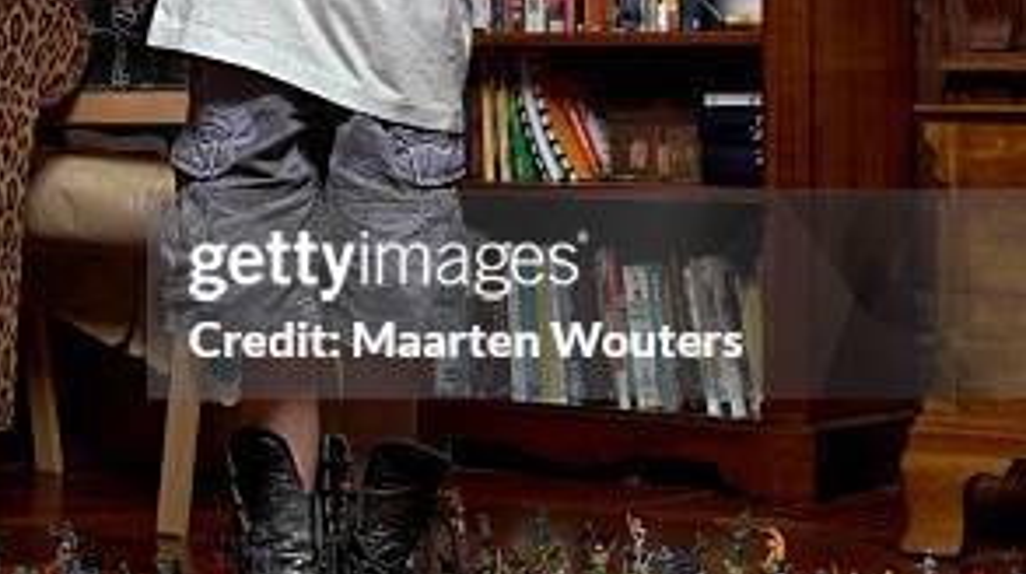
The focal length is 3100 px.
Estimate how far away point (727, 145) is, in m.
4.016
